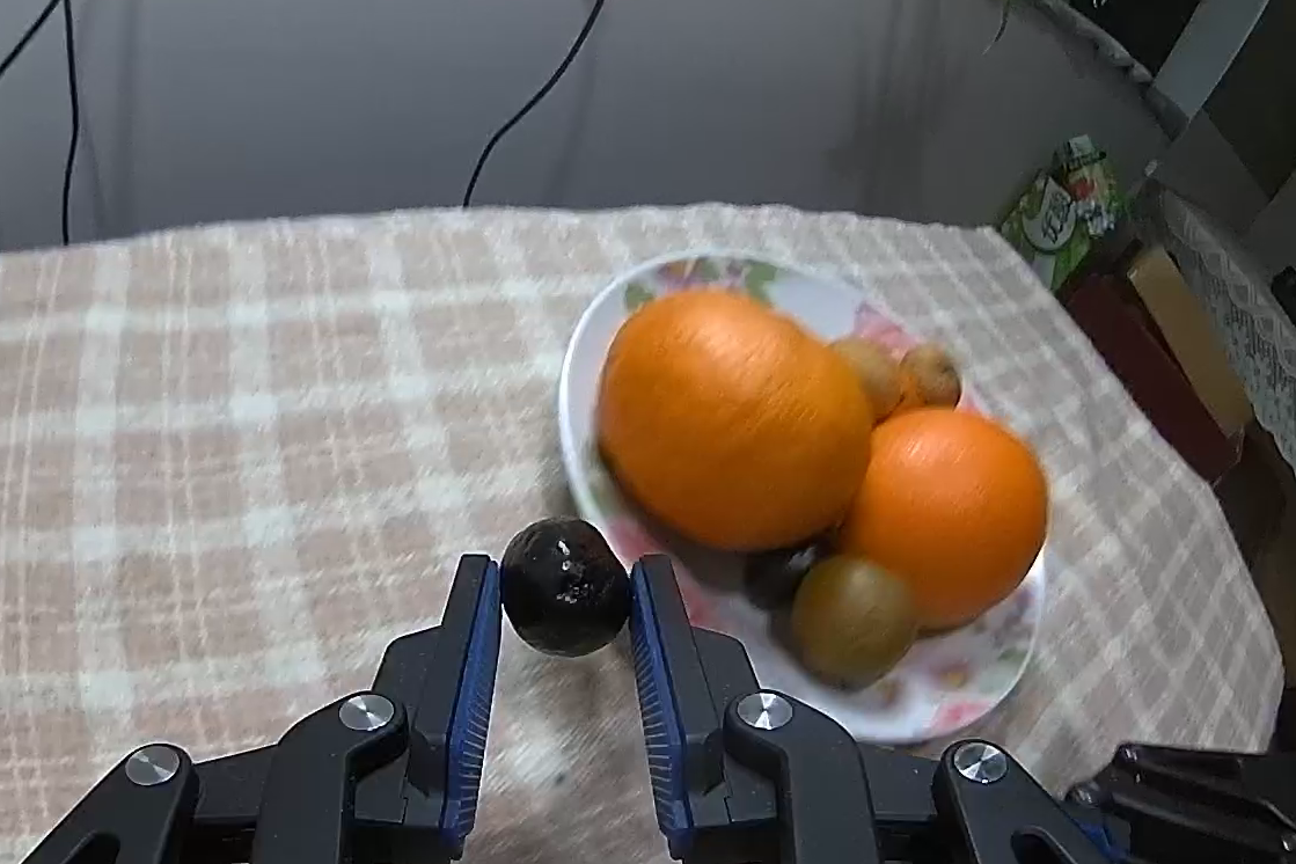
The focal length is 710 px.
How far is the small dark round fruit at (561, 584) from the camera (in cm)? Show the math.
Actual size ≈ 2.5 cm
Edge pixels: (531, 524), (594, 651)
Apparent size = √((594 − 531)² + (651 − 524)²) = 142 px
Depth = focal length × actual size / apparent size = 710 × 2.5 / 142 = 12.5 cm
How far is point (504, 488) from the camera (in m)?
0.20
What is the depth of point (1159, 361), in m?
0.63
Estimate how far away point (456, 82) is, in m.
0.39
